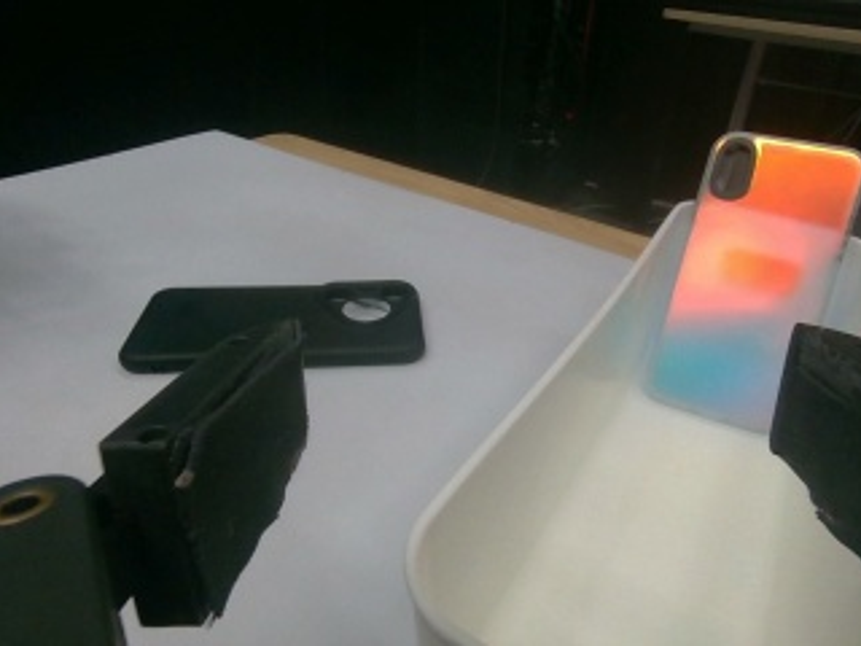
Q1. how long is the iridescent phone case
1: 145 millimeters
2: 261 millimeters
A1. 1

Q2. What distance is the iridescent phone case from the camera at?
1: 297 millimeters
2: 190 millimeters
A2. 1

Q3. Is the iridescent phone case more than 100 millimeters in width?
1: Yes
2: No
A3. 2

